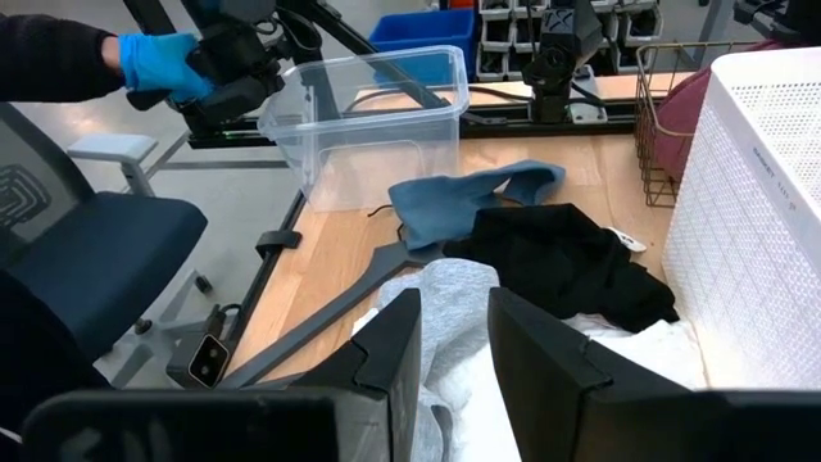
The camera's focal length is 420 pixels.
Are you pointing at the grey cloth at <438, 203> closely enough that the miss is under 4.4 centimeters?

no

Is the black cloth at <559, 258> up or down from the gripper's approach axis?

down

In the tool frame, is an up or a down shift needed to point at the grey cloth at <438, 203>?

down

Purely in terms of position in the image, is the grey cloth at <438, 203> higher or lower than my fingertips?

higher

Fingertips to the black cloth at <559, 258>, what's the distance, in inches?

around 13.0 inches

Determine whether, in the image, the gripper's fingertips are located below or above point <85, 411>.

above

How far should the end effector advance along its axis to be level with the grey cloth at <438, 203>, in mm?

around 400 millimeters

